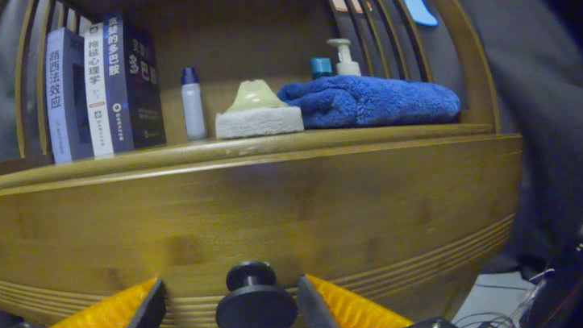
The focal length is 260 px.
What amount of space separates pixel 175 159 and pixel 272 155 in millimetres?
58

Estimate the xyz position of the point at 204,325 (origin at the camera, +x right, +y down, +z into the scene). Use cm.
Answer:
(-5.1, 12.2, 13.6)

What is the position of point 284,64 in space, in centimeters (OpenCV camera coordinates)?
(-0.5, -22.9, 50.0)

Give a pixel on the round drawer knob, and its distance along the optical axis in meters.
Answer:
(256, 301), 0.114 meters

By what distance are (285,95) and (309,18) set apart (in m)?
0.338

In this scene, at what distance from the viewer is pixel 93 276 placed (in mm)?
120

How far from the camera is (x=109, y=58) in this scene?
285 millimetres

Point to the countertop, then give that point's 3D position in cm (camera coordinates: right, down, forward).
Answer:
[355,135], at (4.4, -2.2, 17.8)

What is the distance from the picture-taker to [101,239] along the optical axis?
12.1 cm

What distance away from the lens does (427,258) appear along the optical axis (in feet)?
0.602

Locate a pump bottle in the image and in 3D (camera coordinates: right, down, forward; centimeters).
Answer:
(345, 58), at (10.7, -21.9, 44.2)

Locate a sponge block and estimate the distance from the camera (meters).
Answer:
[258,121], 0.193 meters

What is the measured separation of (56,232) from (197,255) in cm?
9.8

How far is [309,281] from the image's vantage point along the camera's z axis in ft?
0.457

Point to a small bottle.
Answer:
(193, 103)

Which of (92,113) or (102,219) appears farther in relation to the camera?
(92,113)

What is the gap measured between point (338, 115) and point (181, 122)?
34.7 centimetres

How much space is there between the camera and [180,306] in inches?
5.26

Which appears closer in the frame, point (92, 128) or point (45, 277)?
point (45, 277)

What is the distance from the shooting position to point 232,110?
8.10 inches

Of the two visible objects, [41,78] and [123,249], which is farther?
[41,78]

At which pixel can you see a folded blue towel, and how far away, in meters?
(371, 101), 0.206 meters

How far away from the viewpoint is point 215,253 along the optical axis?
139 mm
